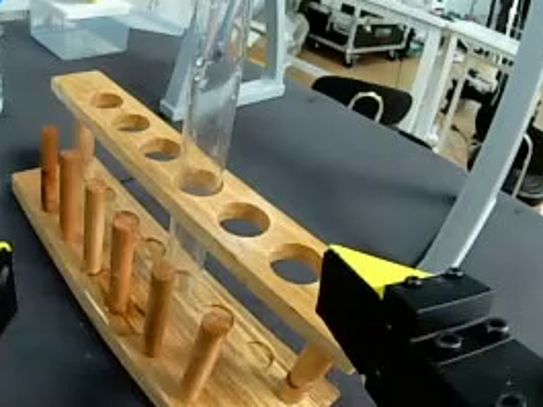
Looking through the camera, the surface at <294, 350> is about 23.5 cm away.
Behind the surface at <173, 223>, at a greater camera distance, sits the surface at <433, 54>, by 145.4 cm.
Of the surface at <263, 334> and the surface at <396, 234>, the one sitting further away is the surface at <396, 234>.
